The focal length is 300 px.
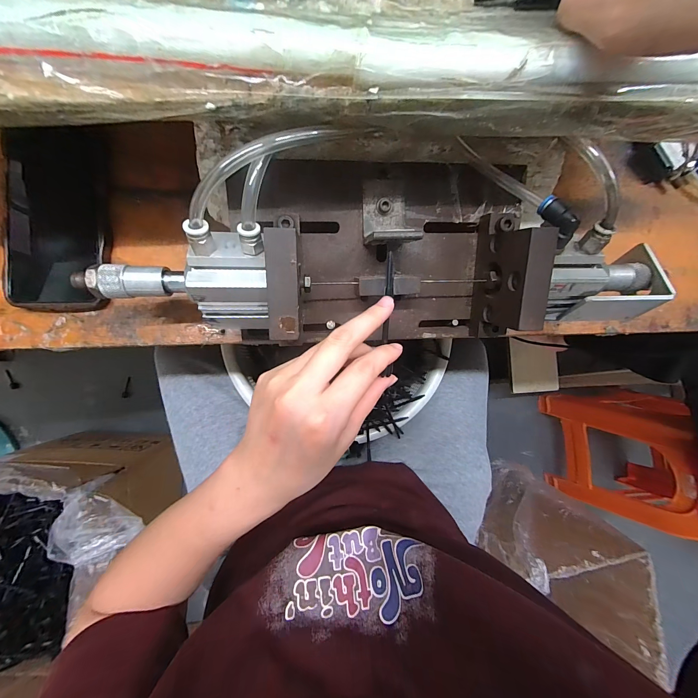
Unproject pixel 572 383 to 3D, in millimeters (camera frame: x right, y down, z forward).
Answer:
(932, 143, 1266)

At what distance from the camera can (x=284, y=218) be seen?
0.225m

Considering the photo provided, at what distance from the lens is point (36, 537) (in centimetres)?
59.2

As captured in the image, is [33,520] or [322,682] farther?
[33,520]

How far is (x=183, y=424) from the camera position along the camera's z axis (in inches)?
17.04

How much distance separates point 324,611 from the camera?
22.8 centimetres

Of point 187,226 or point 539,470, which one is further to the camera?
point 539,470

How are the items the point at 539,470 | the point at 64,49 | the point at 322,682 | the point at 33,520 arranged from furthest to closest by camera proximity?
the point at 539,470 > the point at 33,520 > the point at 322,682 > the point at 64,49

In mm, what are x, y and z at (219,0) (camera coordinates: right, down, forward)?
(-69, -187, 162)

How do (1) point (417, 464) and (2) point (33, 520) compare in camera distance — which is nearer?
(1) point (417, 464)

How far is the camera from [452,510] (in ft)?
1.343

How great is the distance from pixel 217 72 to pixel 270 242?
8.4 centimetres

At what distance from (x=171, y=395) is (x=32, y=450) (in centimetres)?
54.4

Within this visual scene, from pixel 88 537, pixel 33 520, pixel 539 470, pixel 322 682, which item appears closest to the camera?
pixel 322 682

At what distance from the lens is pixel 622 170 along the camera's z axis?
0.337 meters

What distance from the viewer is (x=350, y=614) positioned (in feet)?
0.740

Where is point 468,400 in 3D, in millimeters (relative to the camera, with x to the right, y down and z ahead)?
(189, 82, 482)

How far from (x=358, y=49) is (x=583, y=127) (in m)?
0.149

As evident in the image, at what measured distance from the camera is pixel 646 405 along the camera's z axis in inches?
41.44

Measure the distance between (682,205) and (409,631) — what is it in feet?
1.680

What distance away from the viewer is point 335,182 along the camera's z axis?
25.0 cm

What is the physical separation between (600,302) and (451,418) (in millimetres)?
268

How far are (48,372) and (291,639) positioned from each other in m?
1.122
